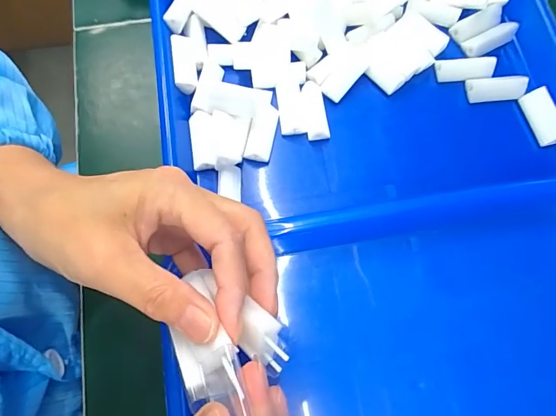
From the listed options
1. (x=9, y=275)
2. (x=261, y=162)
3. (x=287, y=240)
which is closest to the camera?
(x=9, y=275)

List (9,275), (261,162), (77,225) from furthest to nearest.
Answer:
(261,162)
(9,275)
(77,225)

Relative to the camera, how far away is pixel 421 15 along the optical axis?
1.101ft

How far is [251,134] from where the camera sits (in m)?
0.303

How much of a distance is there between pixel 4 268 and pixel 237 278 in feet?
0.393

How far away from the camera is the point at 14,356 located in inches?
7.89

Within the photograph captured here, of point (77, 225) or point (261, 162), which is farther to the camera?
point (261, 162)

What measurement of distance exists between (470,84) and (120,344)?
35.0 centimetres

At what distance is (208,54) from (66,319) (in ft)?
0.752

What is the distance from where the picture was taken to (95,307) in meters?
0.291

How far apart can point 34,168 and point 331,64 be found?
0.236m

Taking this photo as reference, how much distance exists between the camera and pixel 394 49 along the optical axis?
1.073 feet

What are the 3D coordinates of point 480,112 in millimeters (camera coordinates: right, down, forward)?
(170, -80, 325)

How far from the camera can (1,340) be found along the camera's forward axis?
19.2 centimetres

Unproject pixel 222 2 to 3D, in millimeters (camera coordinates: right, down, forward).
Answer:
(-47, -176, 331)

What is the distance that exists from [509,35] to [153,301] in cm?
36.0

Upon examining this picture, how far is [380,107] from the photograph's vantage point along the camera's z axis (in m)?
0.327

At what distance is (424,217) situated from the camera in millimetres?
279

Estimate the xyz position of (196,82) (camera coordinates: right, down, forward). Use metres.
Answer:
(-0.066, -0.101, 0.314)

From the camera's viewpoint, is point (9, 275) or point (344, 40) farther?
point (344, 40)

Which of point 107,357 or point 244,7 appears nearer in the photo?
point 107,357

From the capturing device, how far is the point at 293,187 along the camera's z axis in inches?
11.92

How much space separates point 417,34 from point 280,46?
0.384ft
